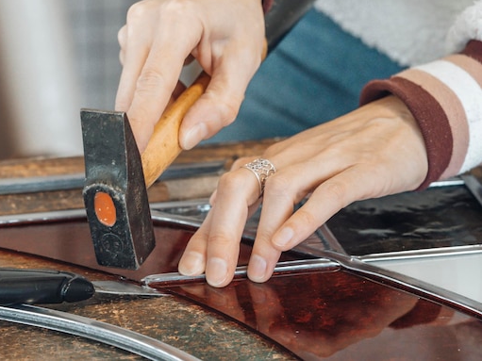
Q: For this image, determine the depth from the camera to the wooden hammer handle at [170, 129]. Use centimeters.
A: Depth: 71.2cm.
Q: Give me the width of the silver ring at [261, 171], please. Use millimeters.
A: Maybe 20mm.
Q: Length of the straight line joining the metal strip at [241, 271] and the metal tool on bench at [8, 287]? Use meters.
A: Estimated: 0.147m.
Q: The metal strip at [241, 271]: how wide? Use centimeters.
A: Somewhere near 0.7cm.
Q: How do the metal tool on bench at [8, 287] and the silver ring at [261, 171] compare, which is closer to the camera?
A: Going with the metal tool on bench.
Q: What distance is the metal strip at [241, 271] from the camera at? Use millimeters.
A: Approximately 691mm.
